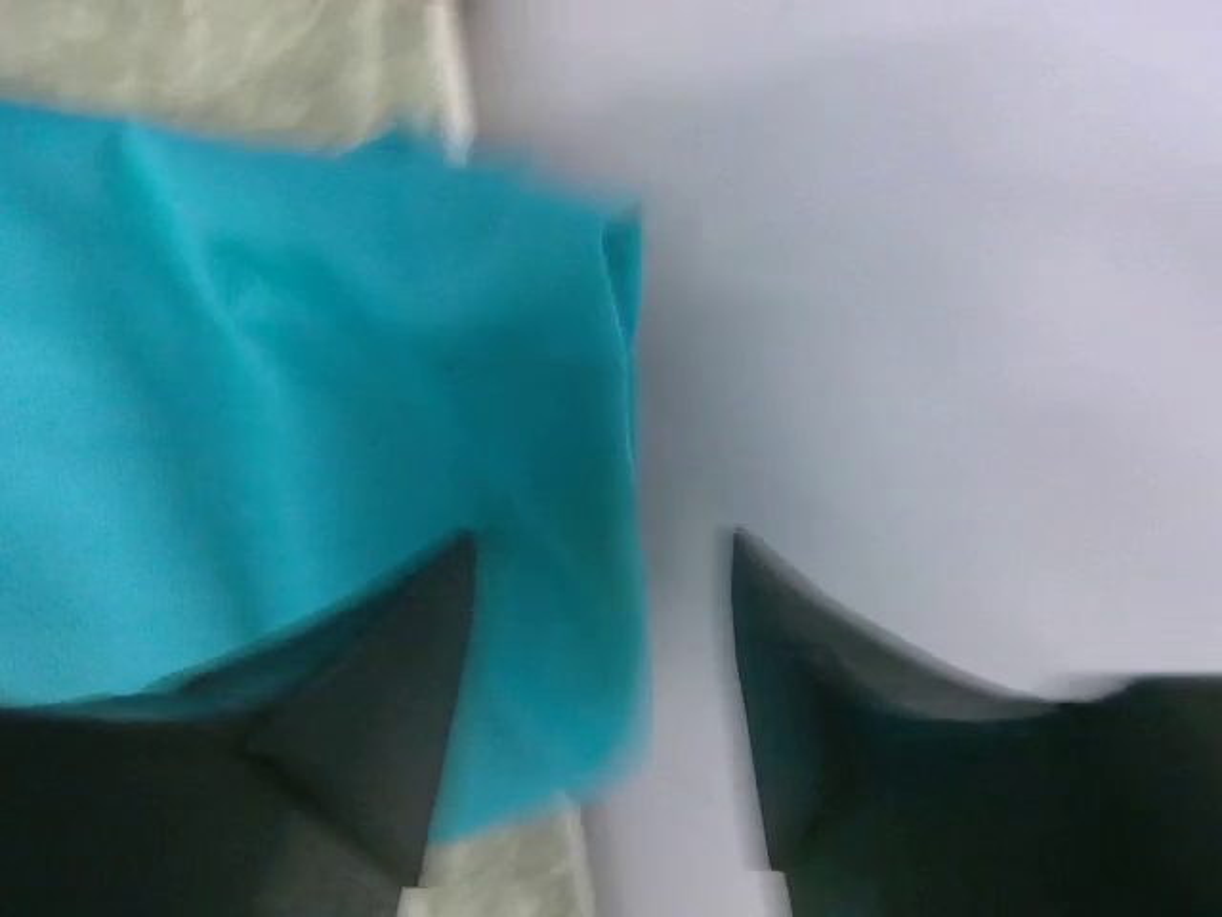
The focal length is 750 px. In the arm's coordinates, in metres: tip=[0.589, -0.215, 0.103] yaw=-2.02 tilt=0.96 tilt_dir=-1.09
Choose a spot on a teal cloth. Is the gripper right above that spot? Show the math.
Teal cloth: at (291, 367)
Going straight down, the gripper lands at: (457, 498)
Error right in the image ≈ -0.033 m
Error up in the image ≈ 0.034 m
Image right, in the arm's axes = (cos(yaw), sin(yaw)) = (cos(-2.02), sin(-2.02)) = (-0.434, -0.901)
Image up, in the arm's axes = (-sin(yaw), cos(yaw)) = (0.901, -0.434)
Move = error right × image right + error up × image up = -0.033 × (-0.434, -0.901) + 0.034 × (0.901, -0.434) = (0.045, 0.015) m
Target = tip + move = (0.589, -0.215) + (0.045, 0.015) = (0.634, -0.200) m
Length of the move = √(0.045² + 0.015²) = 0.047 m
Lined up (within 0.02 m)? 0.047 ≥ 0.02, so no
